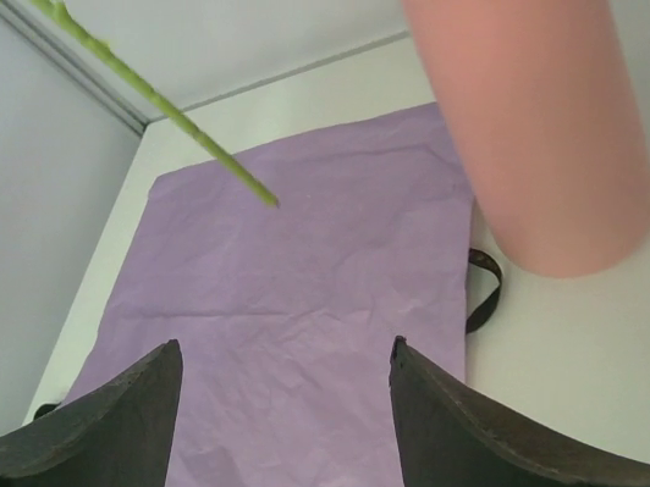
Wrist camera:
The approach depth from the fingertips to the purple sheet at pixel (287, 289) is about 296 millimetres.
